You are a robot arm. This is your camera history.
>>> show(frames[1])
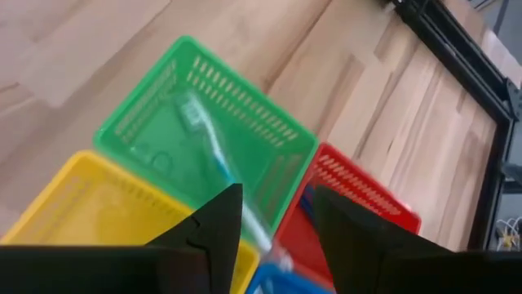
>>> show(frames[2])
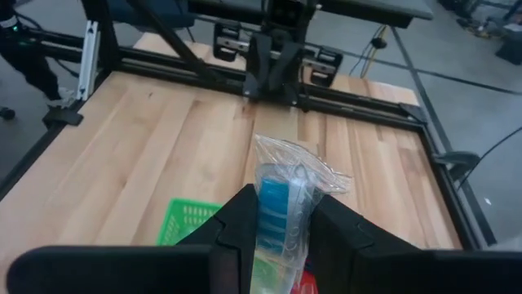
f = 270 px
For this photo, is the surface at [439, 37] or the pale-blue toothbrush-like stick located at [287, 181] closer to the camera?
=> The pale-blue toothbrush-like stick located at [287, 181] is closer.
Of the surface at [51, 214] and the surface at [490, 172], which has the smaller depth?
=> Looks like the surface at [51, 214].
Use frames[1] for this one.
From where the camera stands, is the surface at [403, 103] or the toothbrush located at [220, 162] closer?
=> The toothbrush located at [220, 162] is in front.
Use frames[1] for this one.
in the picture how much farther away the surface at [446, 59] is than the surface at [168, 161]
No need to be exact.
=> Estimated 0.19 m.
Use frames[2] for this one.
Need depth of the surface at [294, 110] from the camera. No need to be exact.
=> Estimated at 0.60 m.
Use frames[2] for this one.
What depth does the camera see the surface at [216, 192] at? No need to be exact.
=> Approximately 0.44 m.
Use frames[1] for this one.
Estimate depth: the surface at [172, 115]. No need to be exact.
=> It's 0.25 m away.
